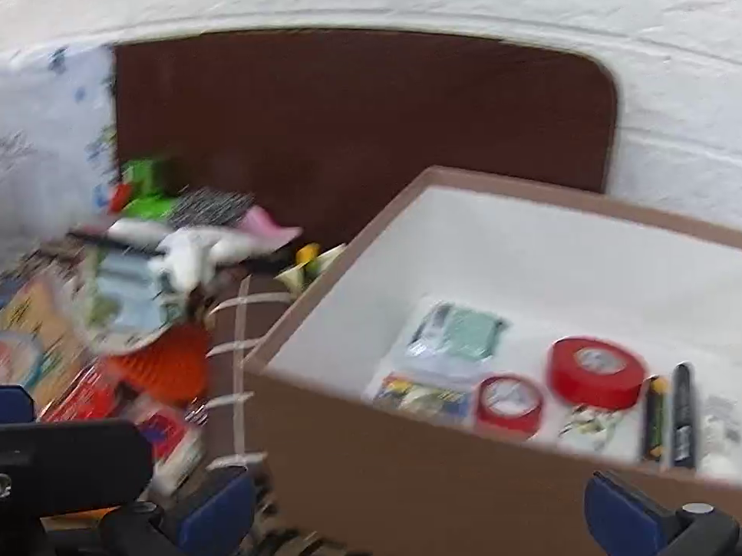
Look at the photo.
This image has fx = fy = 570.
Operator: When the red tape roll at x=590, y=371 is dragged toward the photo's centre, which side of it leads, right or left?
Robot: left
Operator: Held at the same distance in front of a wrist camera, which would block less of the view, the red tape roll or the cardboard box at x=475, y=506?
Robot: the red tape roll
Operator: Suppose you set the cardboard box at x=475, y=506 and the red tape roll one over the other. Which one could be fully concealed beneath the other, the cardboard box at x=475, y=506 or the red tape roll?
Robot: the red tape roll
